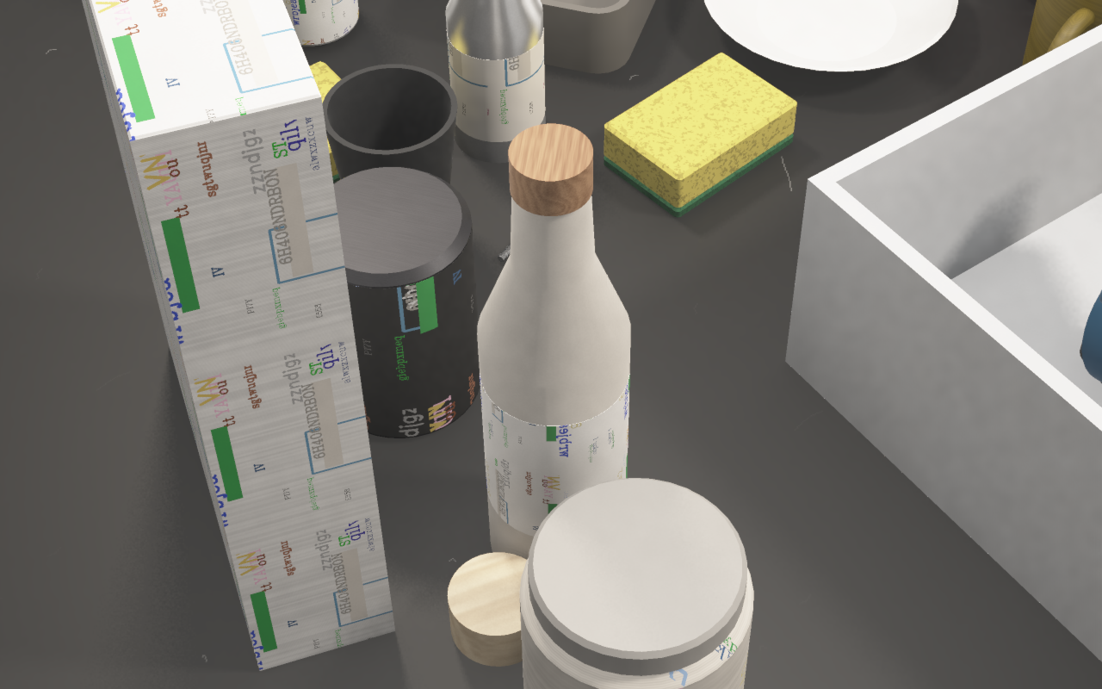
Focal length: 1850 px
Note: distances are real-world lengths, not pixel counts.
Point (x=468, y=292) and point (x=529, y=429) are 4.5 in apart.
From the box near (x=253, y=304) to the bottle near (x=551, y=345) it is 4.8 in.
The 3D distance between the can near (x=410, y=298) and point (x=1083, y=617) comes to 12.3 in.
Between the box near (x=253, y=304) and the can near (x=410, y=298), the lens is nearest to the box.
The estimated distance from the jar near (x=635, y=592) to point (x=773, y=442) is 7.8 in.
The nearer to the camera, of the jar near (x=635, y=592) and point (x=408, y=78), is the jar near (x=635, y=592).
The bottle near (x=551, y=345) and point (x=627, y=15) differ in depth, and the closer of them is the bottle near (x=551, y=345).
